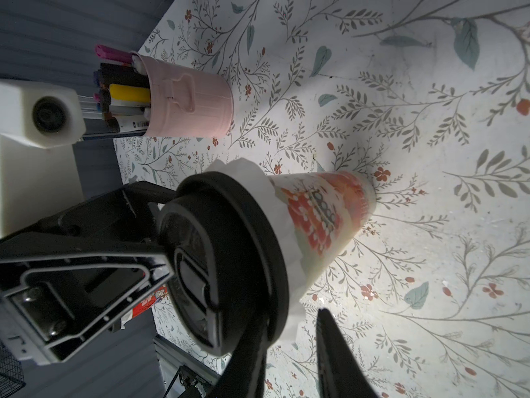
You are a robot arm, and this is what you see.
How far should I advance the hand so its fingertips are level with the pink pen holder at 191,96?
approx. 24.7 cm
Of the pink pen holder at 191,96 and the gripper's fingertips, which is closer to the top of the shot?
the pink pen holder at 191,96
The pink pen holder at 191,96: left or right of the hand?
left
